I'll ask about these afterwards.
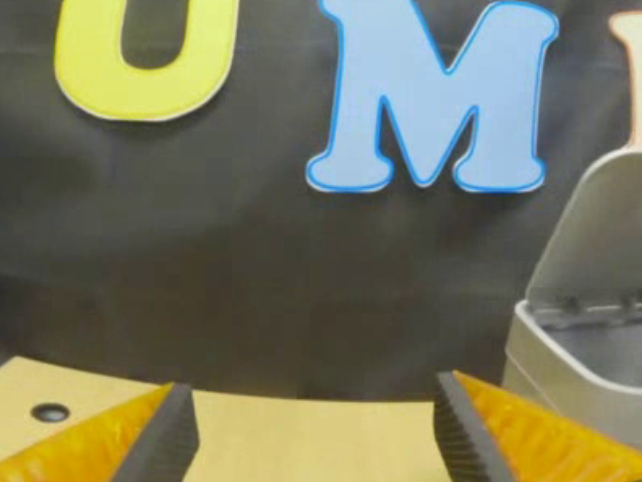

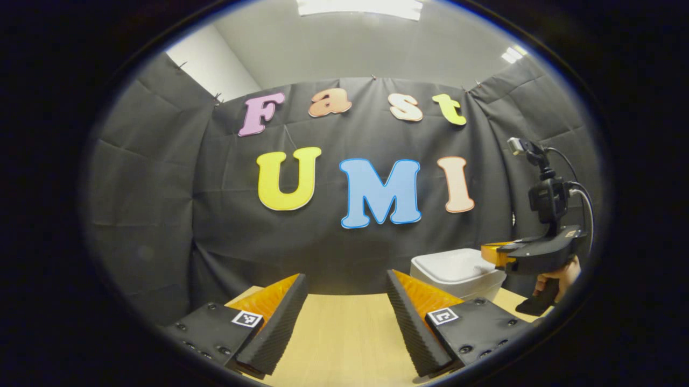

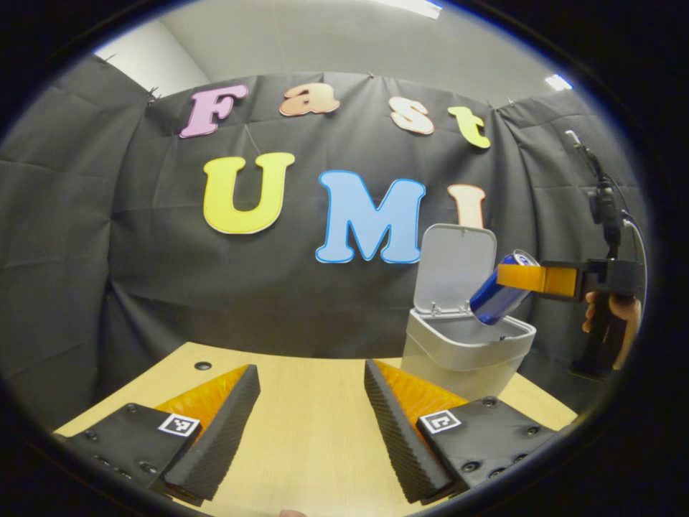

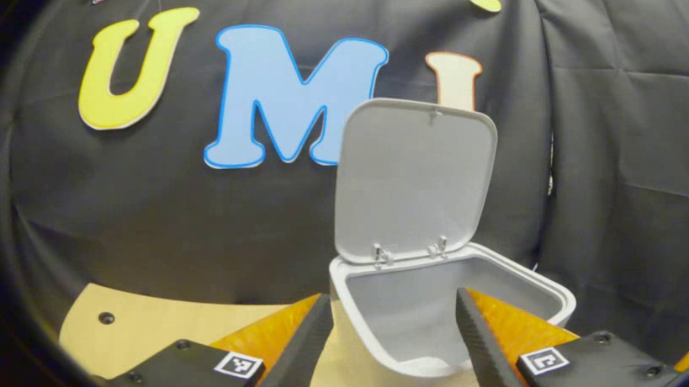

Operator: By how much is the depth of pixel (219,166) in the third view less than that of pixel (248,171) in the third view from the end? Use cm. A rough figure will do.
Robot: 12 cm
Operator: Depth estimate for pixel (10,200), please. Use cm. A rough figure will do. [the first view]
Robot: 76 cm
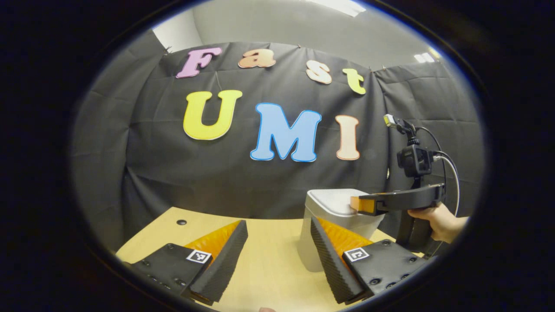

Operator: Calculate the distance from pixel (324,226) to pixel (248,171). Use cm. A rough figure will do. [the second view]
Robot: 55 cm
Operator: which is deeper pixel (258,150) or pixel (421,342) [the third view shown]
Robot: pixel (258,150)
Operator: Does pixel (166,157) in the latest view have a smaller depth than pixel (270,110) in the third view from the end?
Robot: yes
